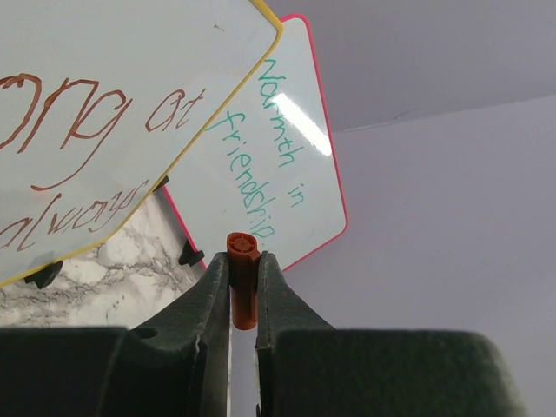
1. From the viewpoint of this shot, is point <519, 150> under 60 inches away?
[A] Yes [B] No
A
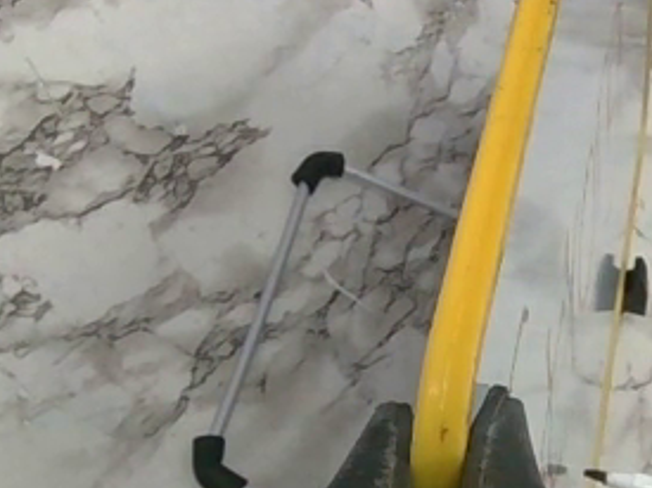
2. From the viewpoint of this shot, is point <235, 268> under 33 inches away?
[A] Yes [B] No
A
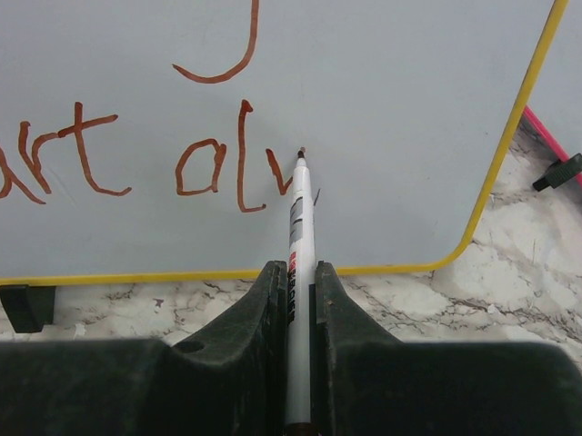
3. From the viewpoint of this shot, is point <39, 79> under 4 inches away?
[A] Yes [B] No
B
